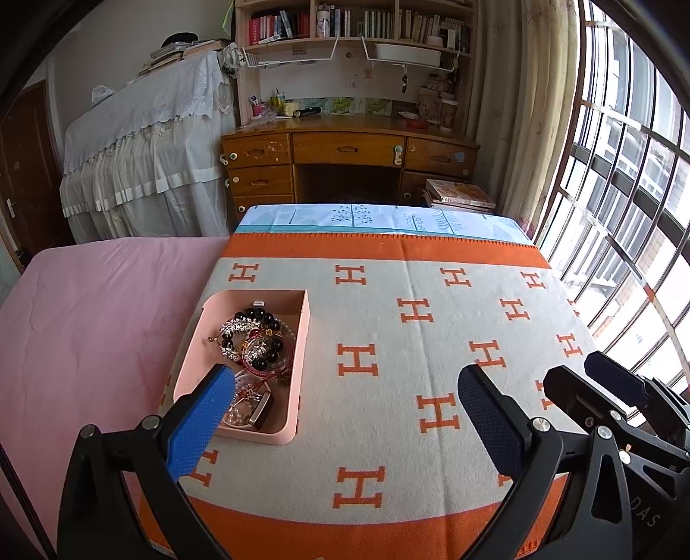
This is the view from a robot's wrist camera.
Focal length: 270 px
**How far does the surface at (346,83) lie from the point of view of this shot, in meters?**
Close to 1.199 meters.

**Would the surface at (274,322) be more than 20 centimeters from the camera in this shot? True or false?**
true

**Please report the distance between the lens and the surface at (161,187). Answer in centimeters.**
About 103.3 centimeters from the camera.

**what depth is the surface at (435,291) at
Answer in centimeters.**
It's roughly 38.8 centimeters from the lens.

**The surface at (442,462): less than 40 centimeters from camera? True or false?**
true

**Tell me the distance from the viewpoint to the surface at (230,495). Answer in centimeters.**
It's about 18.9 centimeters away.

